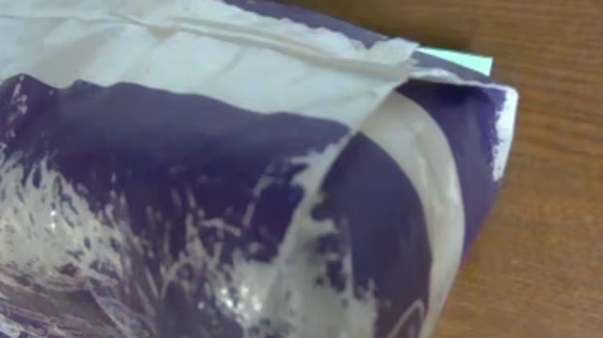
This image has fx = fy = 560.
- From the camera, how far is the spot at (581, 33)? No need to be exact.
- roughly 10 in
- Is the spot at (545, 31) at less than 7 in from the camera?
- no
- What's the distance to the spot at (583, 67) from the camera position? No need to be exact.
- roughly 10 in
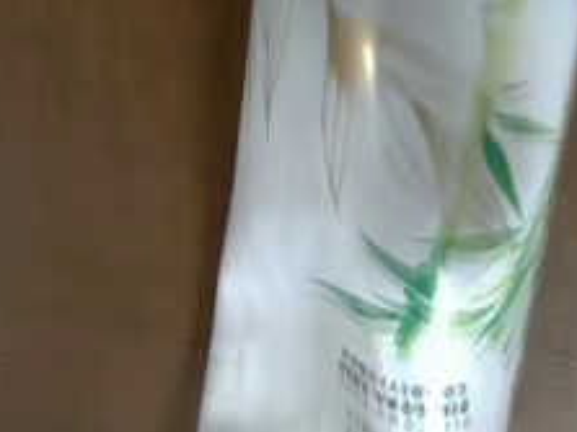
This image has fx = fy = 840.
- From the camera, how far is the spot at (14, 399)? No need to be exact.
- roughly 7 in
- Is the spot at (94, 102) at less than 10 in from the camera?
- yes
- What's the distance to the spot at (464, 34) from the camera position? No need to be exact.
- roughly 5 in
